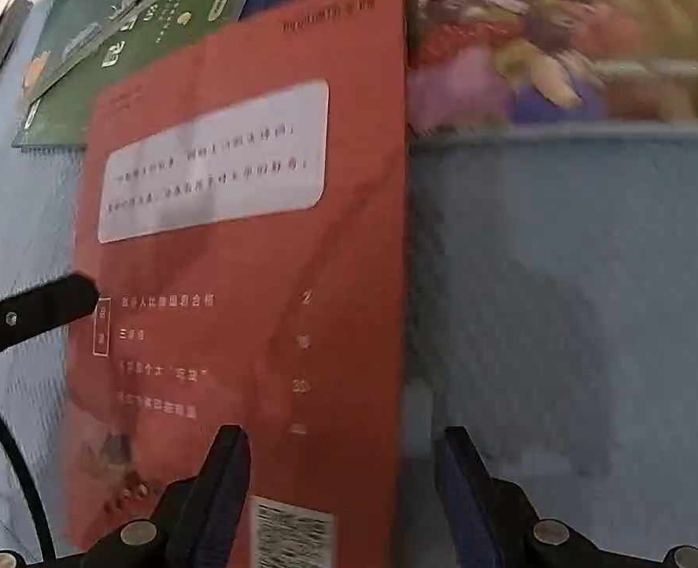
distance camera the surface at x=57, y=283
16.7 centimetres.
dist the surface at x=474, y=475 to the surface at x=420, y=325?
4.8 centimetres.
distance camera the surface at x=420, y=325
12.8 centimetres.
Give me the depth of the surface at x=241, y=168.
15.4 centimetres.
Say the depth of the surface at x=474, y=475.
8.8 centimetres.
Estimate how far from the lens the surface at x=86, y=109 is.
23.4 centimetres.
